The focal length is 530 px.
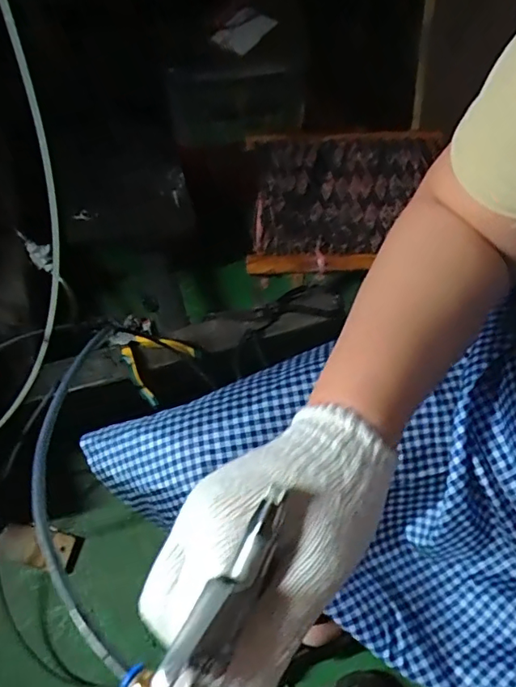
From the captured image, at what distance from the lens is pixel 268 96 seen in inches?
38.33

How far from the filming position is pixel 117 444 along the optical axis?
50.0cm

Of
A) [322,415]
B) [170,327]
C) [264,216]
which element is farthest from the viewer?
[170,327]

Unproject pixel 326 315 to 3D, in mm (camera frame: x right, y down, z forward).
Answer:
(112, -46, 864)

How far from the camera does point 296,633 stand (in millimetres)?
204

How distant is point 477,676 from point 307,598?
31.1 centimetres

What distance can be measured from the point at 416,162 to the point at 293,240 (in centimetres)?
25.0

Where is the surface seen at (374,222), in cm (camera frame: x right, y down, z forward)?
(17.9, -18.6, 81.3)

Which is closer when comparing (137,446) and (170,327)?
(137,446)

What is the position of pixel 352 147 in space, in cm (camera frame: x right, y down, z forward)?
(15.2, -31.7, 85.4)

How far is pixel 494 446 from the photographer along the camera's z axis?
1.500ft

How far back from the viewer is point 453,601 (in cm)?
47.3

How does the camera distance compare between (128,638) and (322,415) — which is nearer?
(322,415)

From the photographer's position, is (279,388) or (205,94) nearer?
(279,388)

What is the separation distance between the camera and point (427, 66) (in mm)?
873

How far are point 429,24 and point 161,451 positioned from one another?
2.541 ft

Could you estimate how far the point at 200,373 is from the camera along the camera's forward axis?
817 millimetres

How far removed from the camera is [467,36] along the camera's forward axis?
89.8 centimetres

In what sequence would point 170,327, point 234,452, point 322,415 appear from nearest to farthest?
point 322,415
point 234,452
point 170,327

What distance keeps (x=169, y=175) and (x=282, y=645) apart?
0.935 meters

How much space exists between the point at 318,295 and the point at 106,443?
17.89 inches

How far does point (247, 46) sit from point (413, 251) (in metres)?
0.676

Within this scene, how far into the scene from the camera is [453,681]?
1.383 feet
